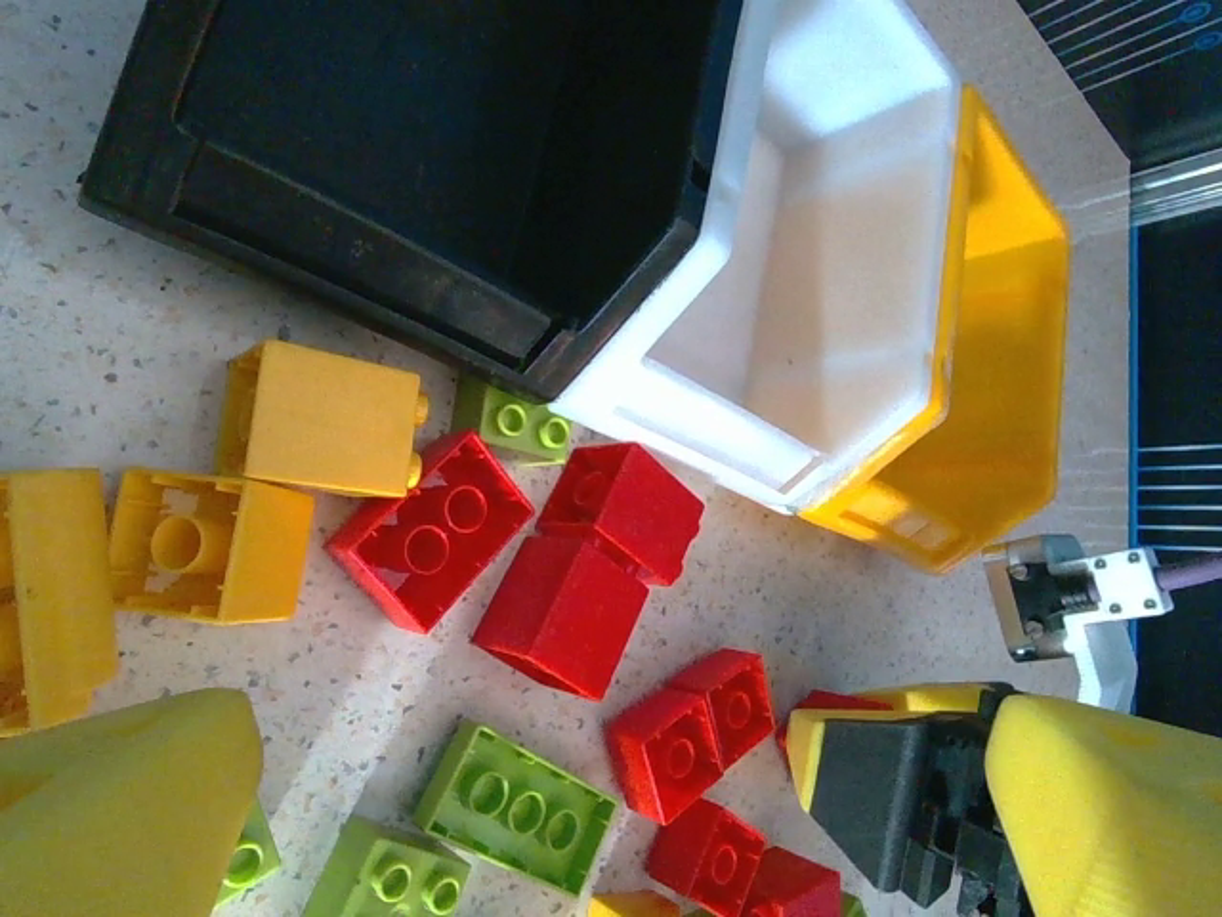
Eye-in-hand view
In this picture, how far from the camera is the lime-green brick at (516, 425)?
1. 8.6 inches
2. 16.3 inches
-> 1
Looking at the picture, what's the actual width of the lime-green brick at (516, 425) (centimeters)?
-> 1.5 centimeters.
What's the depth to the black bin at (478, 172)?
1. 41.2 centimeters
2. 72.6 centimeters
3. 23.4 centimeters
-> 3
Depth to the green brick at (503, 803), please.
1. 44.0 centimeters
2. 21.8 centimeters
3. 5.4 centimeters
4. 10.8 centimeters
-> 2
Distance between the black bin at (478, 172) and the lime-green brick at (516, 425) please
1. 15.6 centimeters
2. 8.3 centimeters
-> 2
